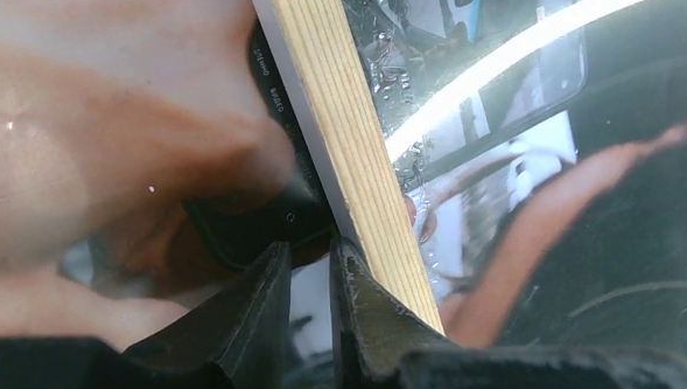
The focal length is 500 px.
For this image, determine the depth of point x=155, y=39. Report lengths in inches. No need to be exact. 5 inches
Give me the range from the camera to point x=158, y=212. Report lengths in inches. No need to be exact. 5 inches
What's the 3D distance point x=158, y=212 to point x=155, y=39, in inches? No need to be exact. 2 inches
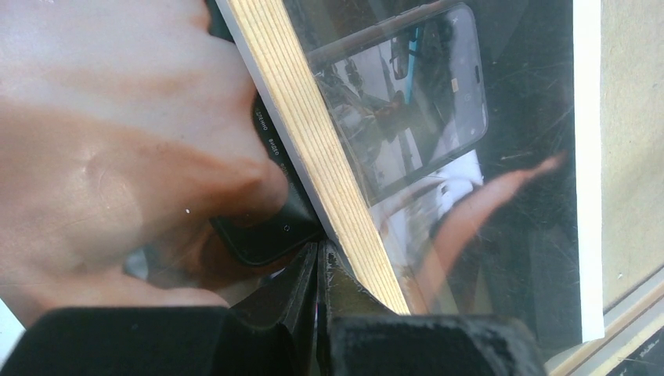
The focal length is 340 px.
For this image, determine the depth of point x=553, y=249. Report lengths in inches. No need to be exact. 8 inches
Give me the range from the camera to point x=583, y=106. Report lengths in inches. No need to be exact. 7 inches
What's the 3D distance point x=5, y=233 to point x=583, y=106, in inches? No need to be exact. 11 inches
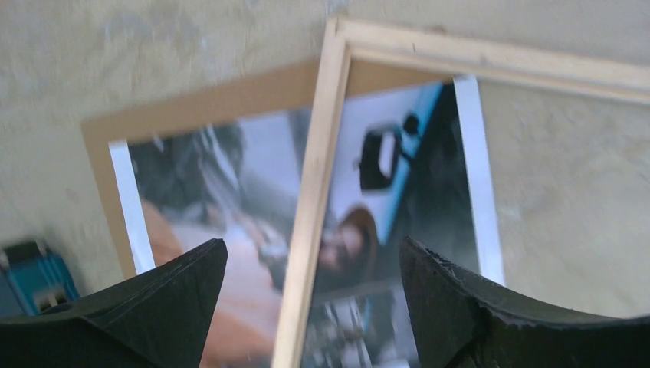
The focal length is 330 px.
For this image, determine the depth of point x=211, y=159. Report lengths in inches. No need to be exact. 10 inches
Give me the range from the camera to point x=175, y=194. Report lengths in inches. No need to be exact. 11 inches
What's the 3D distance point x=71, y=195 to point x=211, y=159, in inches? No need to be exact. 5 inches
